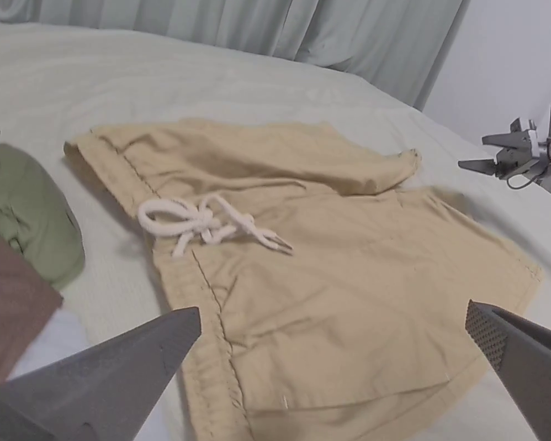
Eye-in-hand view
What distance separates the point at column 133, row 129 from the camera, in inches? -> The camera is separated from the point at column 133, row 129 by 10.4 inches.
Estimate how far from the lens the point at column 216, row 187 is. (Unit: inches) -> Relative to the camera, the point at column 216, row 187 sits at a depth of 10.3 inches.
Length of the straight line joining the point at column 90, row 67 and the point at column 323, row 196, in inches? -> The point at column 323, row 196 lies at a distance from the point at column 90, row 67 of about 21.2 inches.
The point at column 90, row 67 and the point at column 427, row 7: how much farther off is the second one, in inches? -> Along the depth axis, the point at column 427, row 7 lies beyond the point at column 90, row 67 by 32.6 inches.
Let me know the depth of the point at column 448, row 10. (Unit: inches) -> In this image, the depth of the point at column 448, row 10 is roughly 54.3 inches.
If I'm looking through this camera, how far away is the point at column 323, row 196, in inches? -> The point at column 323, row 196 sits 12.7 inches from the camera.
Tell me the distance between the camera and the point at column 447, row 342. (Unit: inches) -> Measured from the camera, the point at column 447, row 342 is 8.5 inches away.
